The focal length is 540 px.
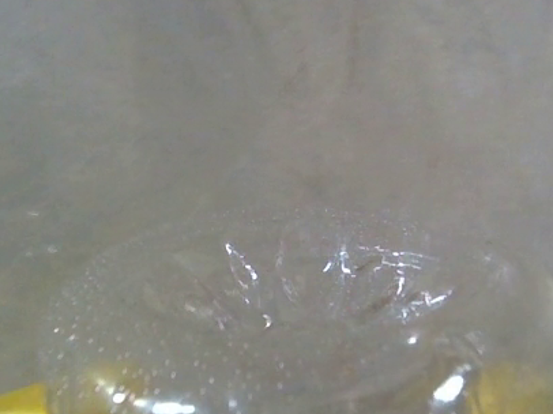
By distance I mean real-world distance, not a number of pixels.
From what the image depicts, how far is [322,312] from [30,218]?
0.202 ft

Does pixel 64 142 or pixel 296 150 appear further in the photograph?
pixel 296 150

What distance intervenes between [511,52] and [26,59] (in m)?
0.144

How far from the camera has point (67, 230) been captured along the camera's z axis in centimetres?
10.9

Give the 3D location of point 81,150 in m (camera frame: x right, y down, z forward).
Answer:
(-0.039, -0.011, 0.109)

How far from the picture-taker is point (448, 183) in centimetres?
16.1

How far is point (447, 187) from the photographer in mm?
161

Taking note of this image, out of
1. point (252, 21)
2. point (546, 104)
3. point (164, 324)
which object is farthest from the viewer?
point (546, 104)

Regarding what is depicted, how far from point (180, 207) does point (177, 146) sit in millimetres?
14

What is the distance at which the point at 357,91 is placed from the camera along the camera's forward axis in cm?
14.1

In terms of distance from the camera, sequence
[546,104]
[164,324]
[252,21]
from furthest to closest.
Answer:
[546,104] → [252,21] → [164,324]

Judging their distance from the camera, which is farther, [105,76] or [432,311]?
[432,311]

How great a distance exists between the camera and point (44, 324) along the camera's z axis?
107mm

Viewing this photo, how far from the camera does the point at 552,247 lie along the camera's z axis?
191 mm

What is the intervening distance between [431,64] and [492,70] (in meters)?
0.028

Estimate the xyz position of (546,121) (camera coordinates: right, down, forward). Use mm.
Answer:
(96, -30, 182)

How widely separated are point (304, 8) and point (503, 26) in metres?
0.076

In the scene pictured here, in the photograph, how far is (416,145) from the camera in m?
0.153

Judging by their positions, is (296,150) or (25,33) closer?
(25,33)

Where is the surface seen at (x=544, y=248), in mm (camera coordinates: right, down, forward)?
(97, 15, 188)

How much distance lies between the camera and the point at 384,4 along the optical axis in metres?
0.143

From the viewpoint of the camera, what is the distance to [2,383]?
107 mm
